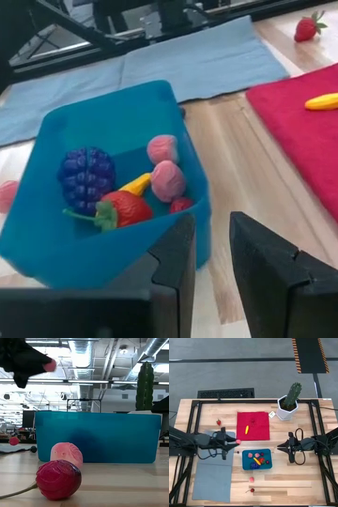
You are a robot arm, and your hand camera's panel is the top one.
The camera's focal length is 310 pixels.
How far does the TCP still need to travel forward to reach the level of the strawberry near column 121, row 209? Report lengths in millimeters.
Around 98 mm
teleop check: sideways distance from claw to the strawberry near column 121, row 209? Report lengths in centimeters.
Left: 5.4 cm
